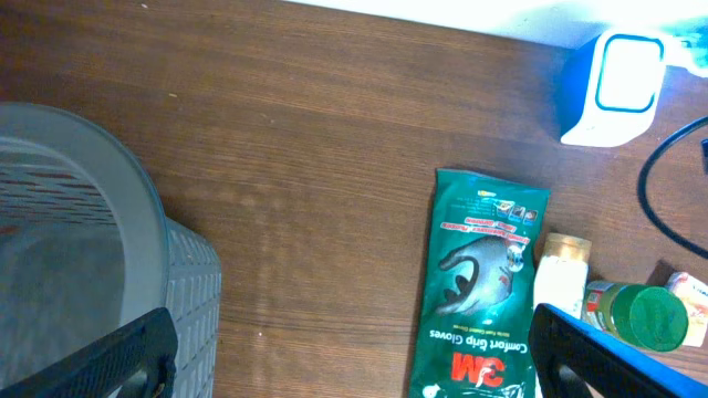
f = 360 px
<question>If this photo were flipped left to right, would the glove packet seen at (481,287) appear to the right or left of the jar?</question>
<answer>right</answer>
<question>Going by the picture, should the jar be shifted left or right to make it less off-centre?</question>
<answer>left</answer>
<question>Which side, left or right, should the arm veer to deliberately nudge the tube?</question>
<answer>right</answer>
